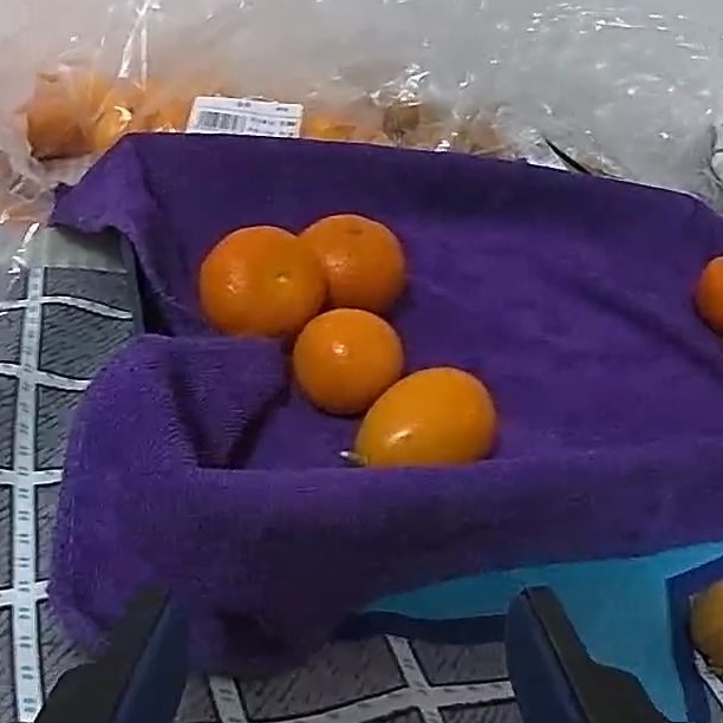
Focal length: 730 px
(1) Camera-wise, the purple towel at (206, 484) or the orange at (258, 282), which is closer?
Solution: purple towel
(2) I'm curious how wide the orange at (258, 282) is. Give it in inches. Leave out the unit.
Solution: 1.6
